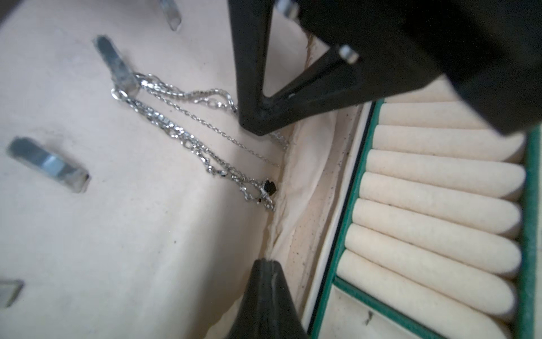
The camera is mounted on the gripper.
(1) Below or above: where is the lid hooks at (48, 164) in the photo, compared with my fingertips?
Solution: In the photo, the lid hooks at (48, 164) is above the fingertips.
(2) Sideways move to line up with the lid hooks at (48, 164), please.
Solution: About 3 in left, I think.
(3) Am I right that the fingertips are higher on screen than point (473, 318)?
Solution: Yes.
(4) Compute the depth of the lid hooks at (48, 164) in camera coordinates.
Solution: It's 3 in away.
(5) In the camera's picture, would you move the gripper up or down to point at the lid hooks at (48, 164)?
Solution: Looks like up.
